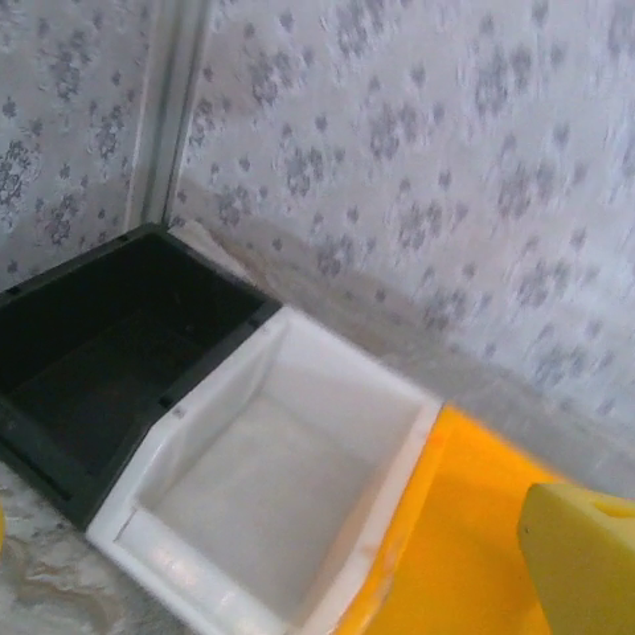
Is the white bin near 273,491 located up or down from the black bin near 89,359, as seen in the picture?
down
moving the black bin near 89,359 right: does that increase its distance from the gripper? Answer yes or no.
no
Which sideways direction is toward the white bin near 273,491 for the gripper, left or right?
right
